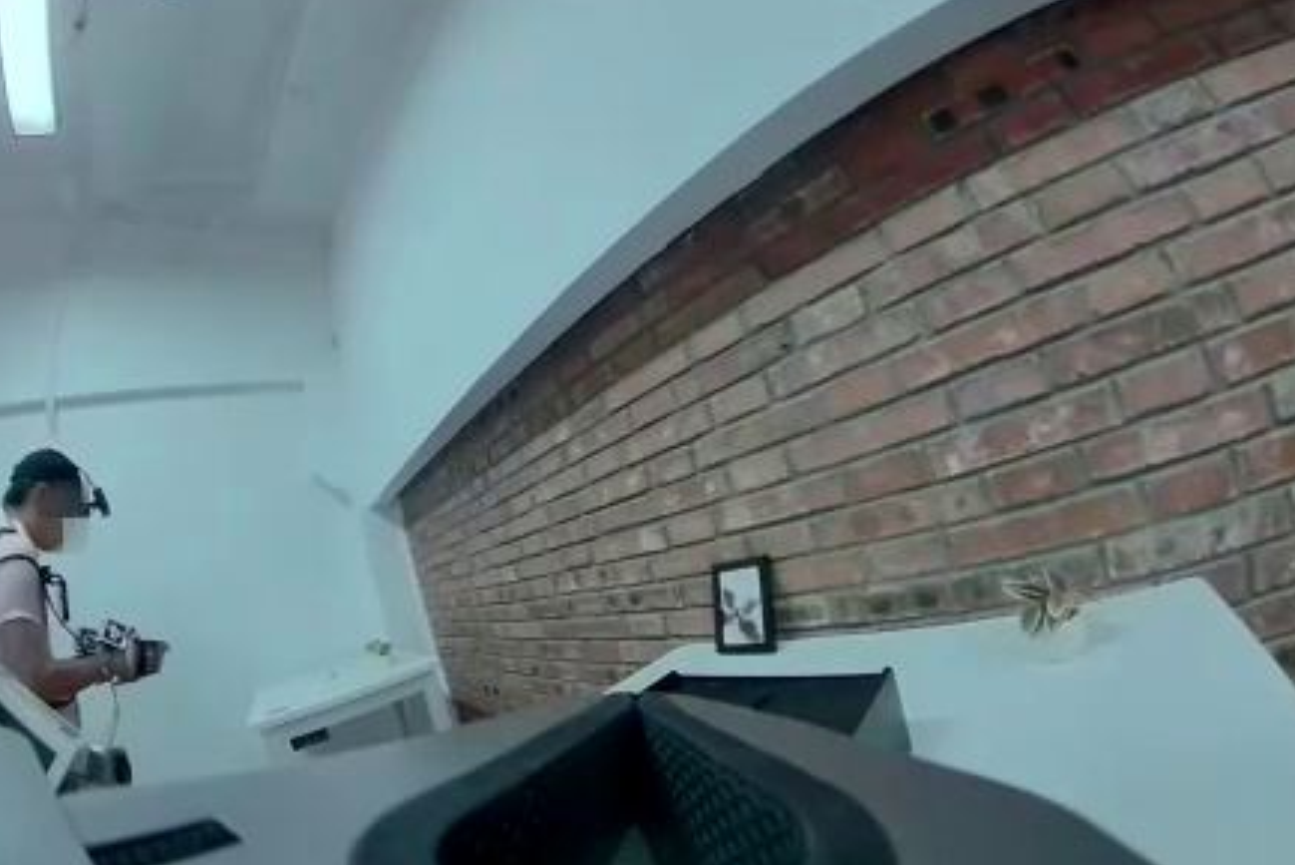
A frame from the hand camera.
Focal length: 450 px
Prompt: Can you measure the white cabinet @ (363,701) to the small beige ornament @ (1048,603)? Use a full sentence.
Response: A string stretched from the white cabinet @ (363,701) to the small beige ornament @ (1048,603) would measure 1.551 metres.

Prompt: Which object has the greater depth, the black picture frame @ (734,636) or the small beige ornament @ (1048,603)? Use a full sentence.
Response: Checking the black picture frame @ (734,636) against the small beige ornament @ (1048,603), the farther from the camera turns out to be the black picture frame.

